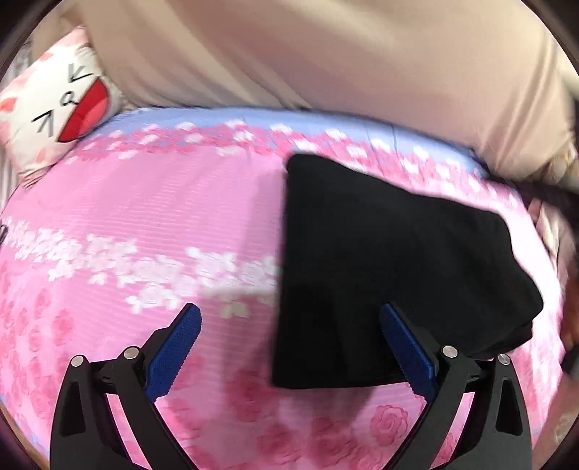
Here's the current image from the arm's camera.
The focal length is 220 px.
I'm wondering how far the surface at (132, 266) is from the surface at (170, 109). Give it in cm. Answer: Approximately 45.7 cm
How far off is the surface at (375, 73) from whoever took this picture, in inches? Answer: Approximately 11.2 in
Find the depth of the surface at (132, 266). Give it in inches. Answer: Approximately 6.8 in
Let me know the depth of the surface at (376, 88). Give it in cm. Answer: Approximately 31.6 cm
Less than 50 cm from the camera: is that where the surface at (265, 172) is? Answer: Yes
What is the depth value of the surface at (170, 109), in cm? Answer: Approximately 42.3 cm
